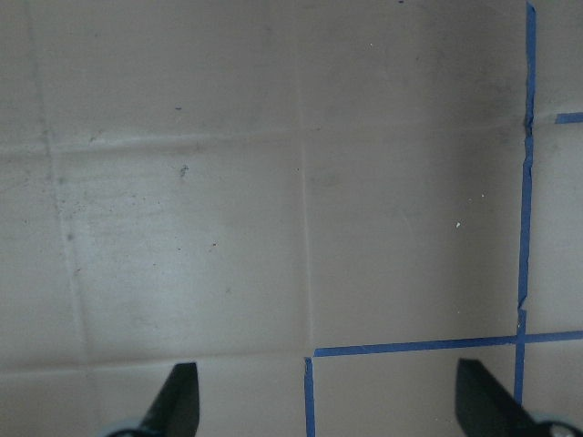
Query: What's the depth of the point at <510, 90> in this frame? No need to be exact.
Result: 42 centimetres
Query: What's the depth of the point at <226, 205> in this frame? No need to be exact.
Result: 44 centimetres
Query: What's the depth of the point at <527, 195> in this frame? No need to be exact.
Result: 44 centimetres
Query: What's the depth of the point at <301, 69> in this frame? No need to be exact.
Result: 42 centimetres
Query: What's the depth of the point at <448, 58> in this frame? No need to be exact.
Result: 42 centimetres
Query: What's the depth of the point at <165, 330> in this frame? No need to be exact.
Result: 46 centimetres
